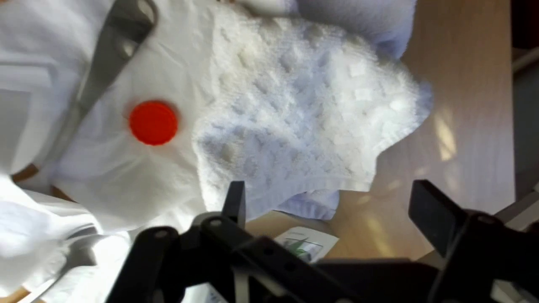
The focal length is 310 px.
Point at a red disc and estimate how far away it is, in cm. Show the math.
Position in the image: (153, 123)
Edge pixels: (129, 123), (178, 123)
Span in pixels = 178 - 129 = 49 px
True span: about 3.4 cm
Depth = focal length * true span / span in pixels = 310 * 3.4 / 49 = 21.5 cm
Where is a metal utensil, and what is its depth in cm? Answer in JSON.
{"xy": [112, 59], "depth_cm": 20.1}
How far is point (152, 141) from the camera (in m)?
0.230
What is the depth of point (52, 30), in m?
0.183
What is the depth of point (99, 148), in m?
0.222
